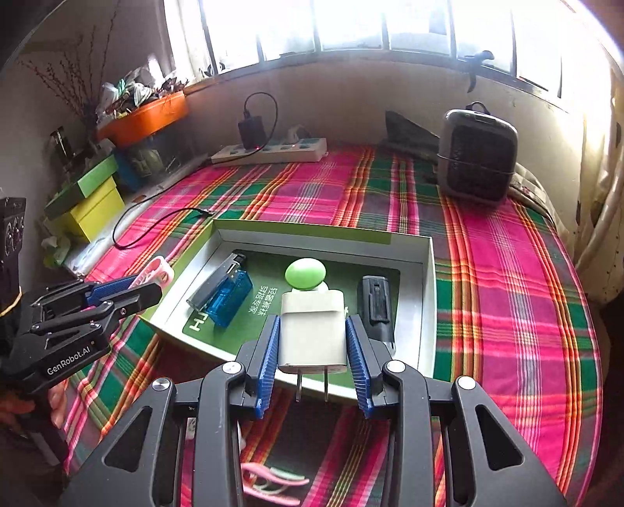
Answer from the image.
**What's the 3D distance the spot at 208,369 to the spot at 348,199?**
Approx. 0.270 metres

**What's the 3D distance the spot at 413,98 to the spot at 169,177?**
Approx. 0.610 metres

**What's the 3D distance the spot at 487,362 to the spot at 374,364?**
Approx. 0.148 metres

**Would the spot at 413,98 be more than 0.6 metres from the camera in this shot?**
No

